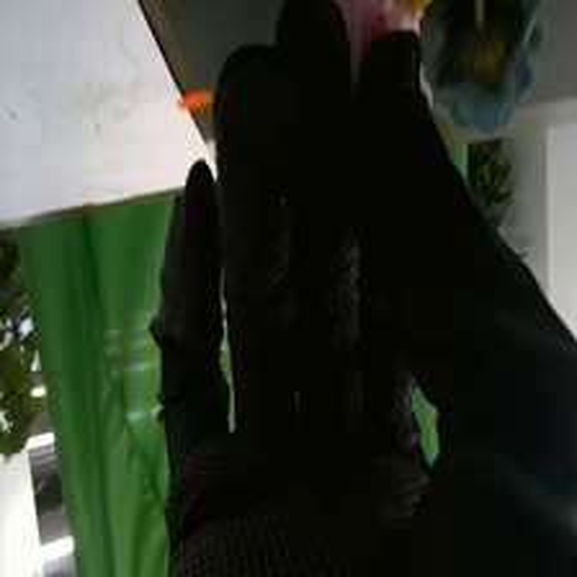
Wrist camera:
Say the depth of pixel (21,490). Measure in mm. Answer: 2811 mm
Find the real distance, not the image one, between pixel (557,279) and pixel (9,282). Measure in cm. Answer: 438.6 cm
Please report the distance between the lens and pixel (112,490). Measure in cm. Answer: 121.8 cm
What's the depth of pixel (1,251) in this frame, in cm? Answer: 229.7 cm
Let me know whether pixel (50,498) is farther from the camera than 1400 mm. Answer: yes
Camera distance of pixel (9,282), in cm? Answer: 232.1 cm
